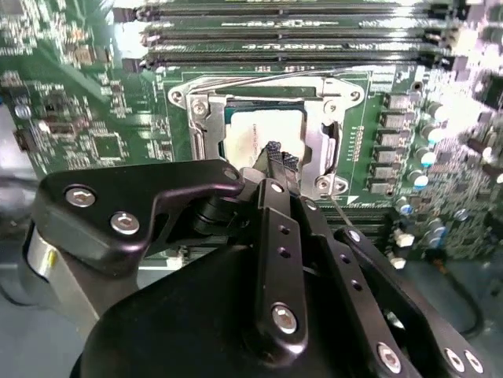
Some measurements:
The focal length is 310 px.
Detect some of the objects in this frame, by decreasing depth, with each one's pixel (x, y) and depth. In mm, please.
silver cylindrical capacitor: [433, 241]; 204 mm
silver cylindrical capacitor: [436, 227]; 200 mm
silver cylindrical capacitor: [461, 215]; 200 mm
silver cylindrical capacitor: [402, 205]; 191 mm
silver cylindrical capacitor: [419, 179]; 180 mm
silver cylindrical capacitor: [426, 157]; 172 mm
silver cylindrical capacitor: [23, 112]; 170 mm
green motherboard: [387, 110]; 165 mm
silver cylindrical capacitor: [432, 134]; 165 mm
metal cpu socket bracket: [204, 99]; 162 mm
silver cylindrical capacitor: [437, 110]; 159 mm
black memory slot: [335, 59]; 153 mm
black memory slot: [415, 35]; 145 mm

